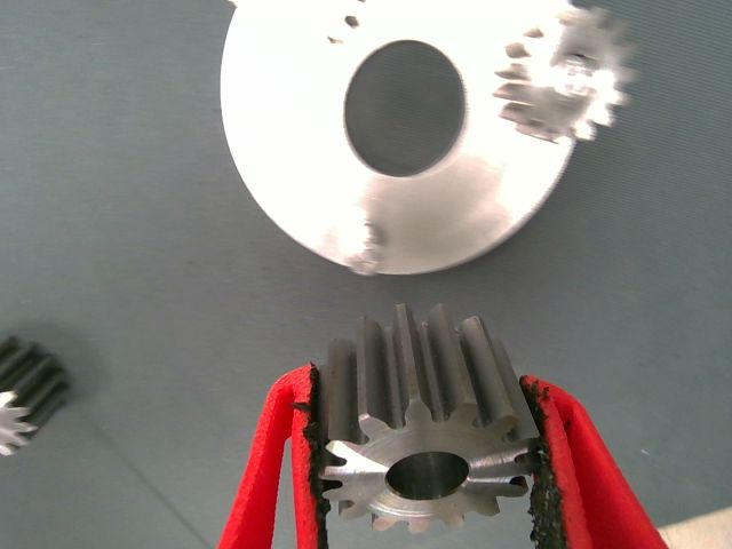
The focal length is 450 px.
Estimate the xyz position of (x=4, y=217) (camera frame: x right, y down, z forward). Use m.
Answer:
(-0.161, -0.027, 0.193)

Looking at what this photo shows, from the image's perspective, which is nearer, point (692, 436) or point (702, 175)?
point (702, 175)

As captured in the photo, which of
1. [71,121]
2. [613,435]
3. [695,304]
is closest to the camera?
[71,121]

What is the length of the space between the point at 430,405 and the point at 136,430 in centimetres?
22.9

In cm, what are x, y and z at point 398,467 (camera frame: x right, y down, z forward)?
(0.5, 3.6, 8.6)

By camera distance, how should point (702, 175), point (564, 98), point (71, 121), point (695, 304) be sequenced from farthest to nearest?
point (695, 304) → point (702, 175) → point (71, 121) → point (564, 98)

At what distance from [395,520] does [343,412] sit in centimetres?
2.8

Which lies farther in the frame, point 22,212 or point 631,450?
point 631,450

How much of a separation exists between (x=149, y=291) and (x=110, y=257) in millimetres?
22

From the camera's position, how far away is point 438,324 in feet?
0.283

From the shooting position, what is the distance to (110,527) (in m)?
0.275

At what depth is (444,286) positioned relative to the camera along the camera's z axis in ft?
0.710

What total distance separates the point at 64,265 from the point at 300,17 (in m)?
0.151

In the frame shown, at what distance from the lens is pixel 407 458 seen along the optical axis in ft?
0.287

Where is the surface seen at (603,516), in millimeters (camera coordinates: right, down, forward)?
(36, 37, 69)

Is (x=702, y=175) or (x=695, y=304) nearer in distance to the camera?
(x=702, y=175)

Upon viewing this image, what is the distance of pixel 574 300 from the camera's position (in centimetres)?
22.5

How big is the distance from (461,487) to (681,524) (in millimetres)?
319

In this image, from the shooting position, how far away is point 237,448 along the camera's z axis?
0.253m

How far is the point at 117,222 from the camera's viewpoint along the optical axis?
0.195 metres

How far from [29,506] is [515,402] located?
1.039ft

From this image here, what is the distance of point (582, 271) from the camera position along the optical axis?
0.716 feet

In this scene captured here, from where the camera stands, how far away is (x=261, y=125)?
0.178 metres
